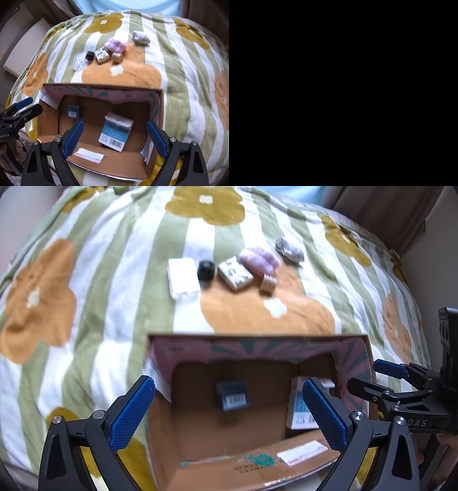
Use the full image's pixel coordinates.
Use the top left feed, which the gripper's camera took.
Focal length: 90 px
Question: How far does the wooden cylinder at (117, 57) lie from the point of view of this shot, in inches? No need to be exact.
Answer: About 10 inches

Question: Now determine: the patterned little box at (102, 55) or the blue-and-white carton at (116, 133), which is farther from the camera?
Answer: The patterned little box

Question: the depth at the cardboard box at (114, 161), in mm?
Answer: About 148 millimeters

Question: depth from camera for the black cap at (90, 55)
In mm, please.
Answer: About 310 millimeters

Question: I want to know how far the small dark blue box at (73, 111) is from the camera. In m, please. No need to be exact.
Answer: About 0.22 meters

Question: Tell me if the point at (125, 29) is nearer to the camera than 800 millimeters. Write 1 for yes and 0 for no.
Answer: 1

